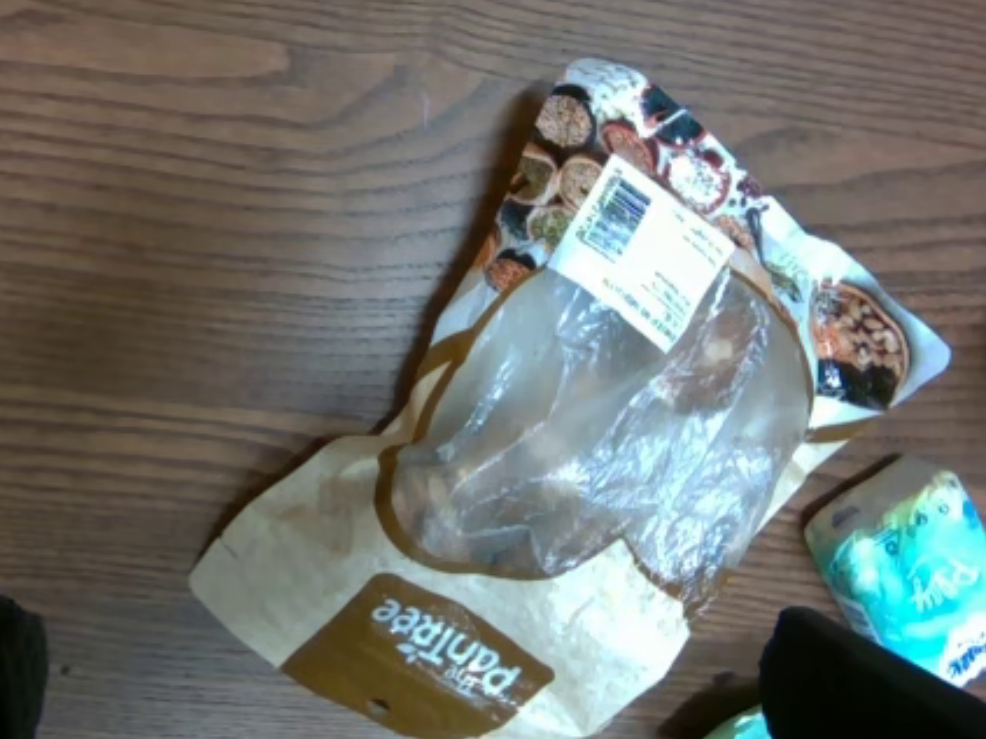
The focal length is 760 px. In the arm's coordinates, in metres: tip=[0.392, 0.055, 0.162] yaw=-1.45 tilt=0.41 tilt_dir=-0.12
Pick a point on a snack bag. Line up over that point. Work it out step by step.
Snack bag: at (469, 572)
Going straight down, the gripper lands at: (346, 451)
Gap right in the image ≈ 0.035 m
Gap up in the image ≈ -0.032 m
Image right, in the arm's axes = (cos(yaw), sin(yaw)) = (cos(-1.45), sin(-1.45)) = (0.121, -0.993)
Image up, in the arm's axes = (-sin(yaw), cos(yaw)) = (0.993, 0.121)
Move = gap right × image right + gap up × image up = 0.035 × (0.121, -0.993) + (-0.032) × (0.993, 0.121) = (-0.028, -0.039) m
New position = tip + move = (0.392, 0.055) + (-0.028, -0.039) = (0.364, 0.016) m
Distance to move = √((-0.028)² + (-0.039)²) = 0.048 m
Lined up to begin with (within 0.02 m)? 0.048 ≥ 0.02, so no
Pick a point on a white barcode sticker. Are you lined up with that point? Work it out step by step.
White barcode sticker: at (639, 252)
Going straight down, the gripper lands at: (346, 451)
Gap right in the image ≈ 0.083 m
Gap up in the image ≈ 0.062 m
Image right, in the arm's axes = (cos(yaw), sin(yaw)) = (cos(-1.45), sin(-1.45)) = (0.121, -0.993)
Image up, in the arm's axes = (-sin(yaw), cos(yaw)) = (0.993, 0.121)
Move = gap right × image right + gap up × image up = 0.083 × (0.121, -0.993) + 0.062 × (0.993, 0.121) = (0.072, -0.075) m
New position = tip + move = (0.392, 0.055) + (0.072, -0.075) = (0.464, -0.020) m
Distance to move = √(0.072² + (-0.075)²) = 0.104 m
Lined up (within 0.02 m)? 0.104 ≥ 0.02, so no
